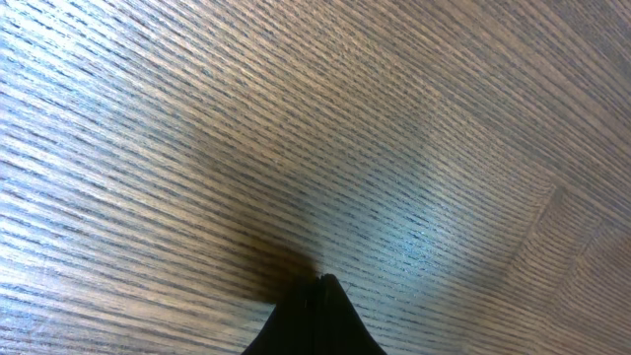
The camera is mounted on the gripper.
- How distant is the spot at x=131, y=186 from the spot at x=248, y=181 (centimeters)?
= 2.8
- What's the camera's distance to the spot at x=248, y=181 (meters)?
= 0.086
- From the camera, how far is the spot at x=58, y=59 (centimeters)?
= 6.7
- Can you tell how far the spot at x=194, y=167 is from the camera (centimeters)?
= 8.1
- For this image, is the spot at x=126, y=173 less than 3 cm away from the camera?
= No
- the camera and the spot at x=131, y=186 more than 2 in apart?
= Yes
